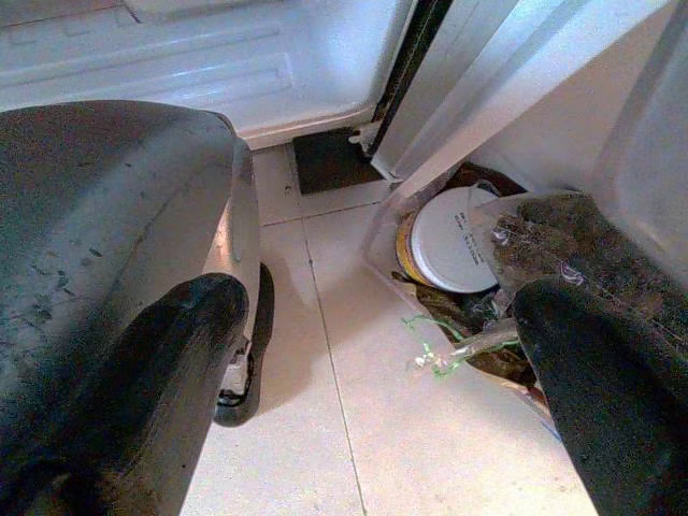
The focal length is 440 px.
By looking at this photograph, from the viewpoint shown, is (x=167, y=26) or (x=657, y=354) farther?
(x=167, y=26)

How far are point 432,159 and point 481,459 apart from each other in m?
0.439

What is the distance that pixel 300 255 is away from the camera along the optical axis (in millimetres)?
562

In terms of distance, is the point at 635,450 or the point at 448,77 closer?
the point at 635,450

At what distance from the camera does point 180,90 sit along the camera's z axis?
0.403 metres

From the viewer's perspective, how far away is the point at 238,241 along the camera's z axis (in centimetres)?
18.7

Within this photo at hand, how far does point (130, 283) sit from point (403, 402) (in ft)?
1.617

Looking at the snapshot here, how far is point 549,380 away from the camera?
0.290 ft

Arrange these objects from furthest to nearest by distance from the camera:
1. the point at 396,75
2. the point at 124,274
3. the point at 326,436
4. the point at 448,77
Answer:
the point at 326,436 → the point at 396,75 → the point at 448,77 → the point at 124,274

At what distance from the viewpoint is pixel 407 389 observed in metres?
0.544

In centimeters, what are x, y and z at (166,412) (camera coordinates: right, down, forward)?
(-2.6, 2.3, 6.3)

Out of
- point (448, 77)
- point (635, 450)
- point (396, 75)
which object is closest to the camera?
point (635, 450)

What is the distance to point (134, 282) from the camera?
101mm

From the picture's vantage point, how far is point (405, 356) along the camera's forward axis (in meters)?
0.548

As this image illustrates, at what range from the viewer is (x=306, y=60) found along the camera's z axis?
401 millimetres

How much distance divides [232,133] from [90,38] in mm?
288

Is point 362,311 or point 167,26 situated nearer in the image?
point 167,26

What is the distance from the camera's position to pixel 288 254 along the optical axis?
1.846ft

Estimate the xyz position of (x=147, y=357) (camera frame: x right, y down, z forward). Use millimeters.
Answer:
(-30, 15, 66)

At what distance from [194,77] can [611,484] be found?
0.429 m

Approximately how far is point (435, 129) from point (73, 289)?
0.213m

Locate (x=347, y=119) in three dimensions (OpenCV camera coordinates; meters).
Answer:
(0.004, -0.144, 0.457)

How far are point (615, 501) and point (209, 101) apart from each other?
1.378ft
